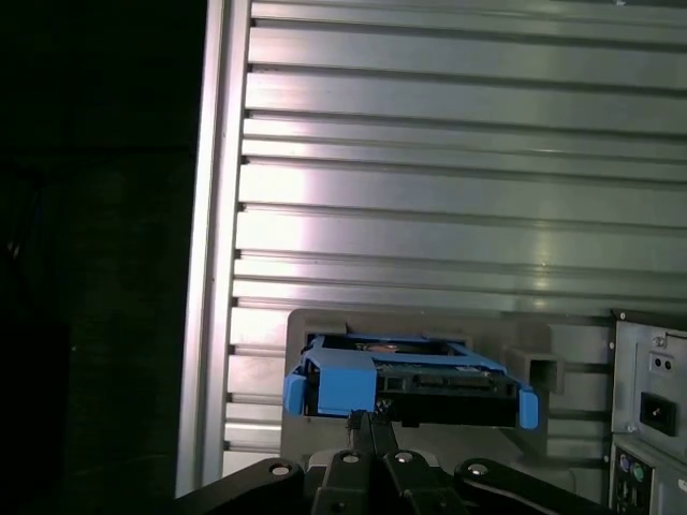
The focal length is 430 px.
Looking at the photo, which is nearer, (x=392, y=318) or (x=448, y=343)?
(x=448, y=343)

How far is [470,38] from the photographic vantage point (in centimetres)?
36.2

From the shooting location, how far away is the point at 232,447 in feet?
1.155

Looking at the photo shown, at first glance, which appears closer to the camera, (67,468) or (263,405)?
(263,405)

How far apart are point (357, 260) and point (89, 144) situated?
1.167 meters

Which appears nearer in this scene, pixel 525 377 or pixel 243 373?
pixel 525 377

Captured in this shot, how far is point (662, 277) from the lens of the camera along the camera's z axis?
0.359 meters

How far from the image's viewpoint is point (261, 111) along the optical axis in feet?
1.184

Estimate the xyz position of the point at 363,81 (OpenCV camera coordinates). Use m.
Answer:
(0.017, -0.155, 0.361)

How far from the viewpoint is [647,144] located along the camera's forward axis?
0.362m

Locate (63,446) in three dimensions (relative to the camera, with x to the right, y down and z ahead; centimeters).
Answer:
(-78.0, 51.4, 116.9)

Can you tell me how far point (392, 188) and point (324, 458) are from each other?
271mm

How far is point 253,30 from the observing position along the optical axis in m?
0.362

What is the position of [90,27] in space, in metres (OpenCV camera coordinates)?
(-0.725, -0.673, 1.202)

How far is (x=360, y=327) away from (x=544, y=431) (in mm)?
177

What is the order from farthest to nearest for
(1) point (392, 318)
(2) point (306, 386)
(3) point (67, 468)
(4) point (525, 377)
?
(3) point (67, 468), (1) point (392, 318), (4) point (525, 377), (2) point (306, 386)

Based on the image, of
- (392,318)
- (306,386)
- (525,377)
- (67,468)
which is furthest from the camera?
(67,468)

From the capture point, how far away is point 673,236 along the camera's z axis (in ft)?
1.181

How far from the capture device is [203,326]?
354 millimetres

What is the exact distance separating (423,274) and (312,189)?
0.117 metres

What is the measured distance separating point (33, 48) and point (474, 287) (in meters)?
1.450

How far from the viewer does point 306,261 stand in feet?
1.175

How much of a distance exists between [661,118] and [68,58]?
56.31 inches
